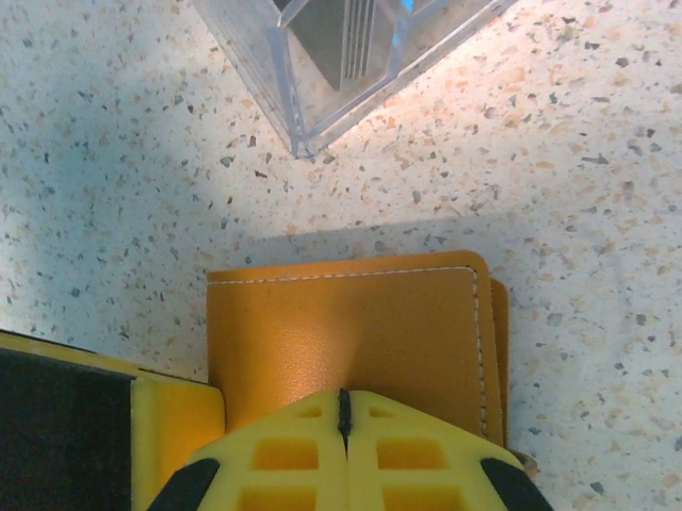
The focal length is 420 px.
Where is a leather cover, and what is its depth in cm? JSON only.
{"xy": [399, 329], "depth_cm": 9.3}
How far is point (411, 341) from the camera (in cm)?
9.2
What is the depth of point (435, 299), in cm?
9.1
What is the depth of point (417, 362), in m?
0.092
